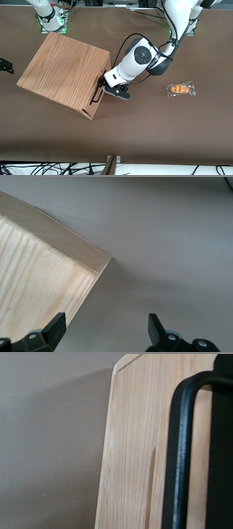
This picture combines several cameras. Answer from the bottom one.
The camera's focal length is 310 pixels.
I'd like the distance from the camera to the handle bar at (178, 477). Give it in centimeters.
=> Close to 13.4 cm.
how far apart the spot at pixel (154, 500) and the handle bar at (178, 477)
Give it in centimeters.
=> Best guess: 10.6 cm.
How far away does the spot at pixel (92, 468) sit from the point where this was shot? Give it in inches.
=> It's about 15.4 in away.
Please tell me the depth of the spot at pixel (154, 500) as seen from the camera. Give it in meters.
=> Somewhere near 0.236 m.
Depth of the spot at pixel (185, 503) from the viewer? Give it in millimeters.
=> Looks like 134 mm.
